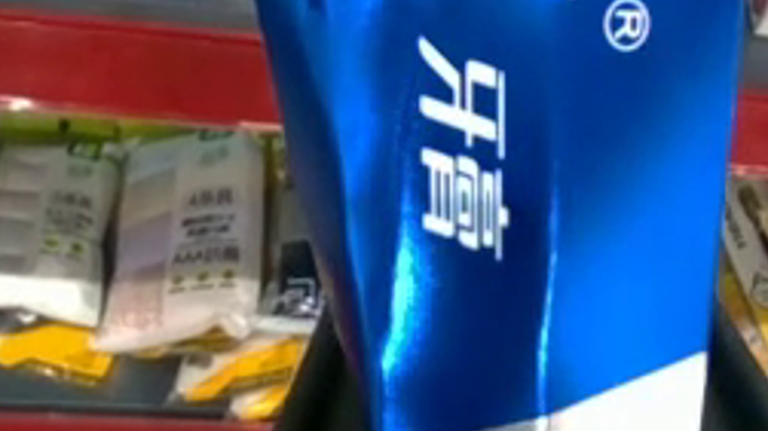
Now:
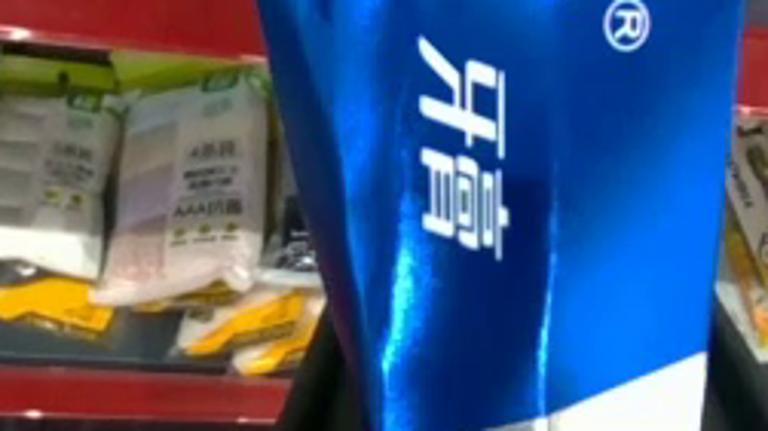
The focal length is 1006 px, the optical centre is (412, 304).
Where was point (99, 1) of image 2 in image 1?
[97, 72]
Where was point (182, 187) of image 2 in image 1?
[180, 235]
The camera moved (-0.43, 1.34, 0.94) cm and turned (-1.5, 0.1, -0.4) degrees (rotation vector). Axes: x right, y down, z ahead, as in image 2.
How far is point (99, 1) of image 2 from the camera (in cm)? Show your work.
Same point in image 1: (97, 72)
Lens distortion: small
Corrected for the turn = (97, 72) rotated by (1.5, -0.1, 0.4) degrees = (95, 42)
Parallax in y = 42 − 1 = 41 px
Pixels from centre = 42 − 304 = -262 px
Depth = (focal length × move down − pixels from centre × move ahead) / parallax = (1006 × 1.34 − (-262) × 0.94) / 41 = (1348.04 − (-246.28)) / 41 = 1594.32 / 41 = 38.9 cm
